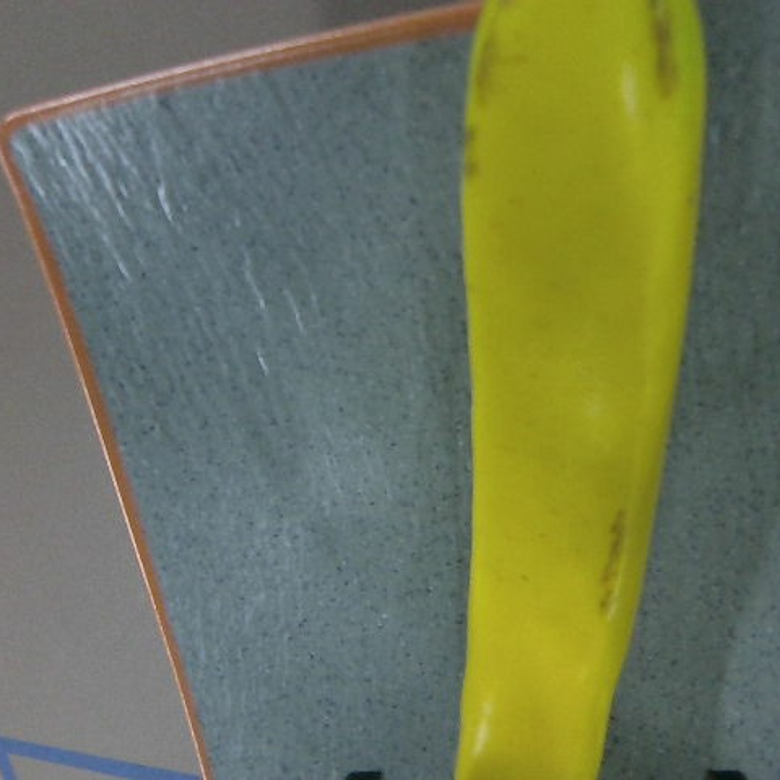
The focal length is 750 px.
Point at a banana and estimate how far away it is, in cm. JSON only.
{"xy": [585, 88], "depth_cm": 10.5}
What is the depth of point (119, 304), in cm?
16.8
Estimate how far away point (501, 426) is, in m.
0.129
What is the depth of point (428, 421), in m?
0.159
